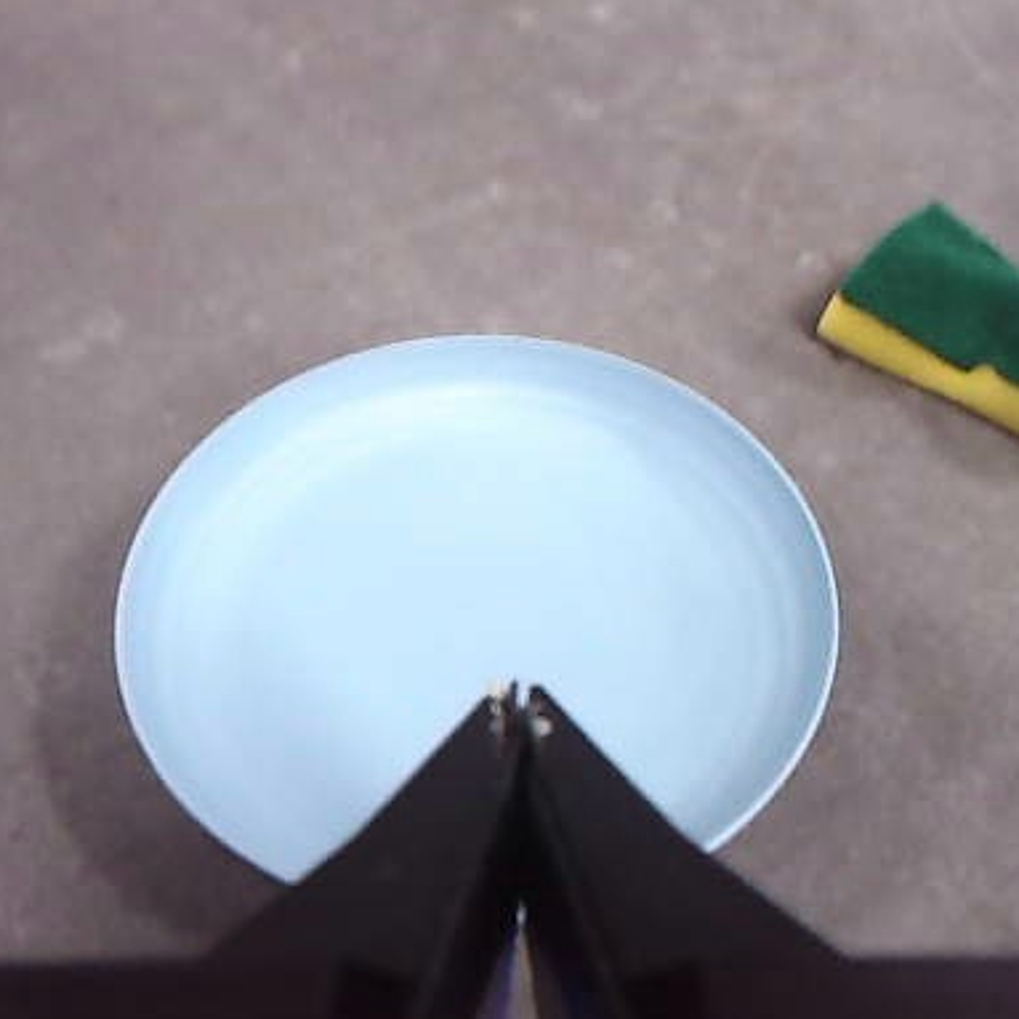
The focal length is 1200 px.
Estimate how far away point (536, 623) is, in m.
0.359
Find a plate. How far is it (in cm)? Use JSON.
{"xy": [424, 522], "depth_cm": 38.3}
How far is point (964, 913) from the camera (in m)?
0.308
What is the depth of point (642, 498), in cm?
39.1
